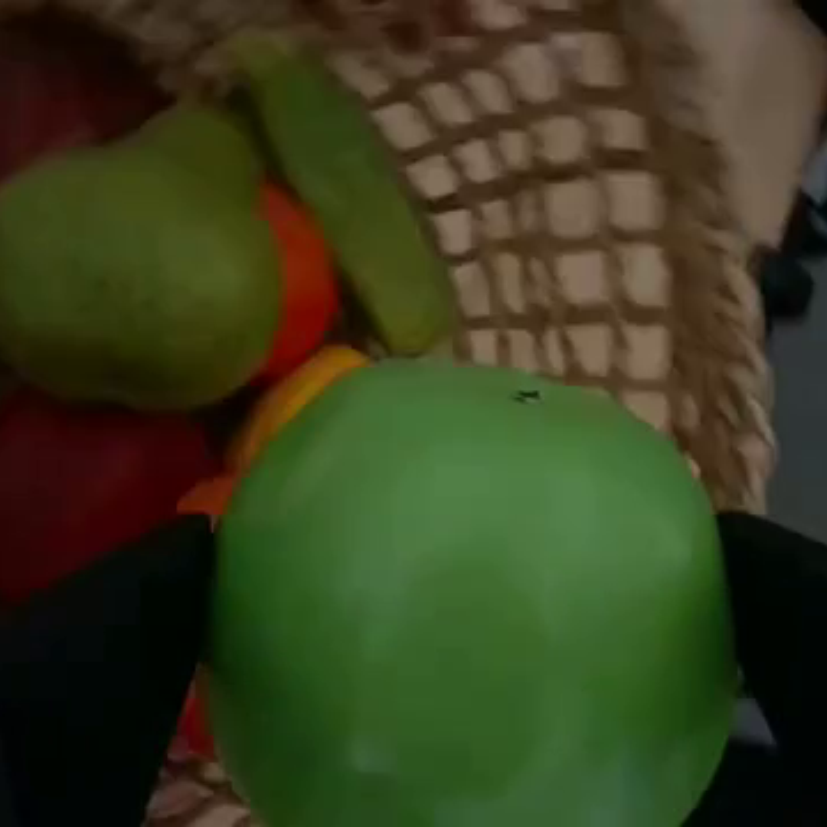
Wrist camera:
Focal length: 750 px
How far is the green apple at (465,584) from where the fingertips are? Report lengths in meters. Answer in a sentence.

Right now, the green apple at (465,584) is 0.028 meters from the gripper tips.

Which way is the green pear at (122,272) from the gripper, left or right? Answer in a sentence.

Aligning the TCP with the green pear at (122,272) requires a shift to the left.

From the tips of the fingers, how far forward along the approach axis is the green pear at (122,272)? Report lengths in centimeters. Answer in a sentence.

Looking down the gripper's axis, the fingertips are behind the green pear at (122,272) by 9.1 centimeters.

